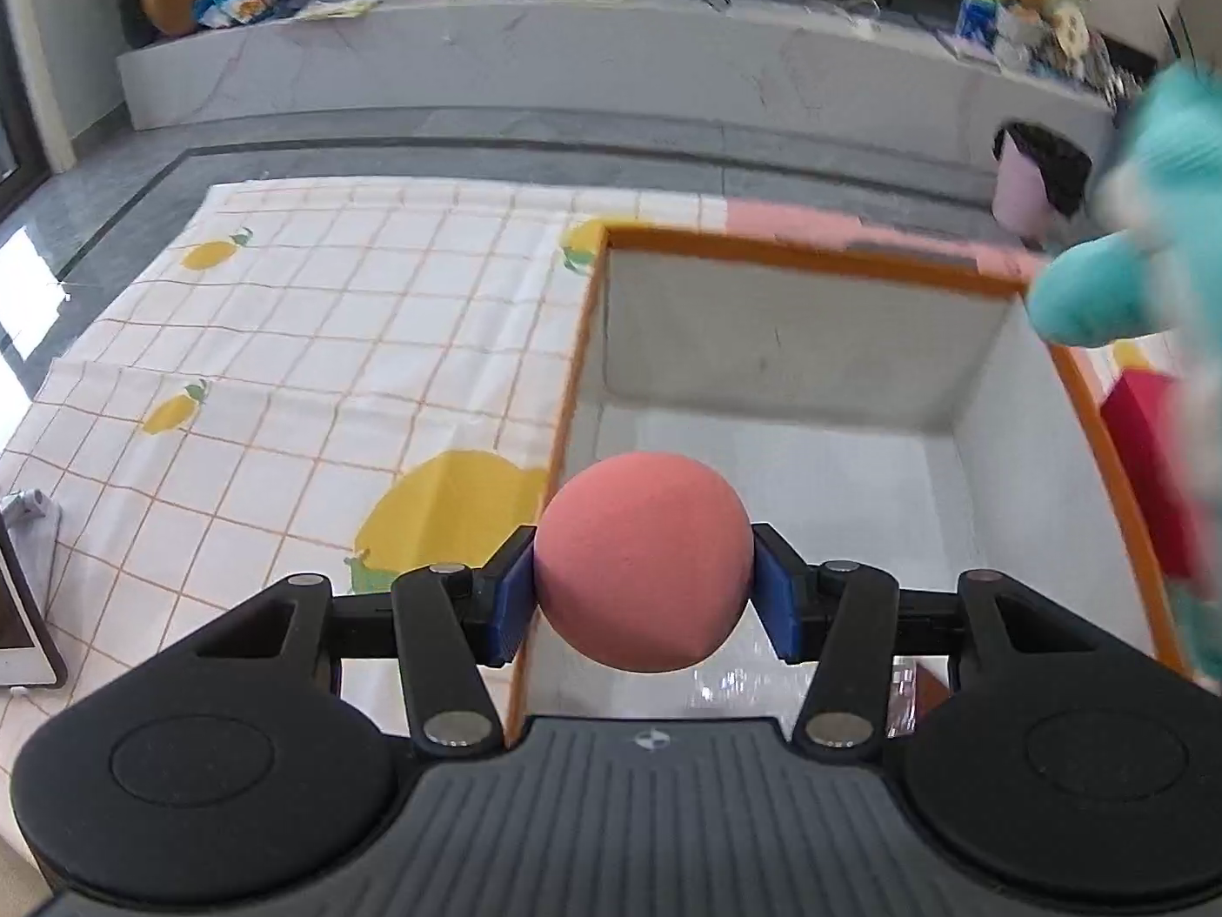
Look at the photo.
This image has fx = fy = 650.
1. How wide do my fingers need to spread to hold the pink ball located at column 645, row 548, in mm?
Around 44mm
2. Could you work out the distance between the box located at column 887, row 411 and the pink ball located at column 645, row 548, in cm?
Around 25.8cm
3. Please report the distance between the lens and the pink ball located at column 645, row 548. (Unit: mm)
Around 123mm
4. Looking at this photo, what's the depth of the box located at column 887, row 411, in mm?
Around 344mm
